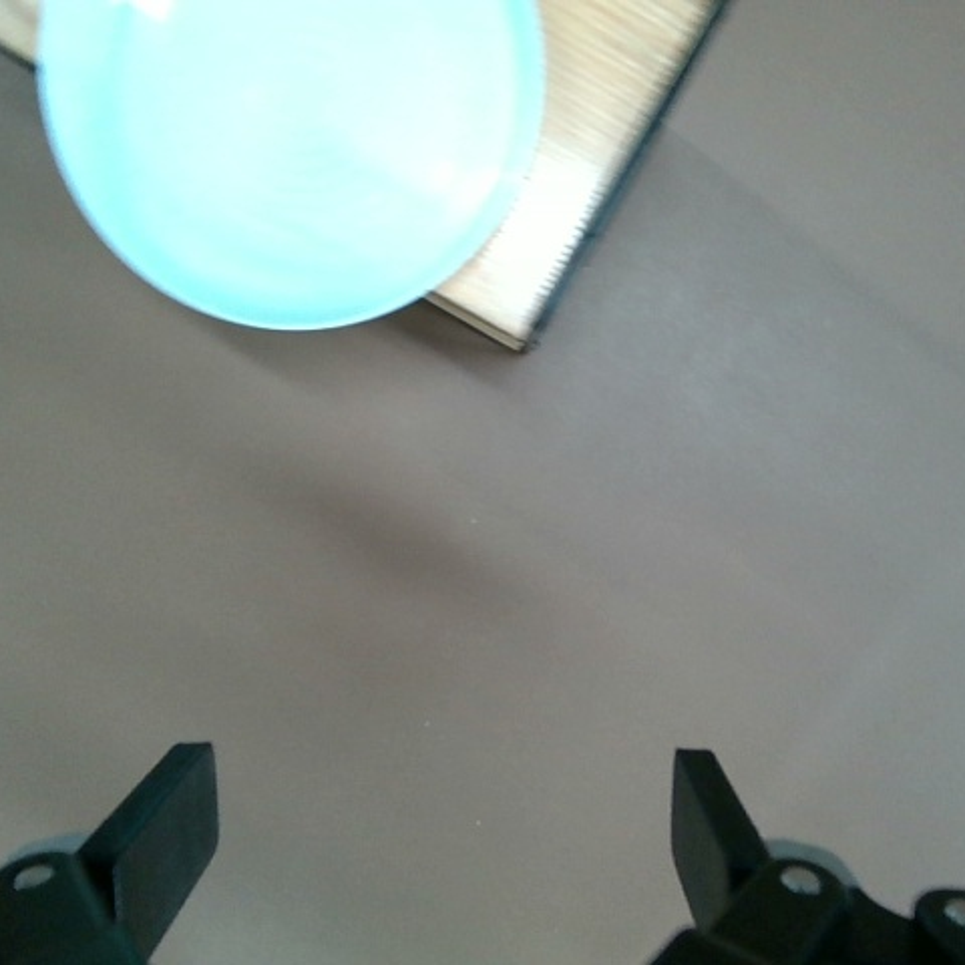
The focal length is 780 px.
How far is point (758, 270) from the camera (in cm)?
46.3
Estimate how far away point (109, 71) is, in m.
0.297
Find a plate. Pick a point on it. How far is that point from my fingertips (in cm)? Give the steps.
Where the fingertips would meet: at (452, 768), depth ~ 16.4 cm
Plate: at (290, 161), depth ~ 30.6 cm
Forward = object depth - fingertip depth = 30.6 - 16.4 = 14.2 cm
Right of the fingertips ~ -7.3 cm
Down from the fingertips ~ -18.8 cm
Distance = sqrt(forward**2 + right**2 + down**2) = sqrt(14.2**2 + (-7.3)**2 + (-18.8)**2) = 24.7 cm
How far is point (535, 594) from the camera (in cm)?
49.6
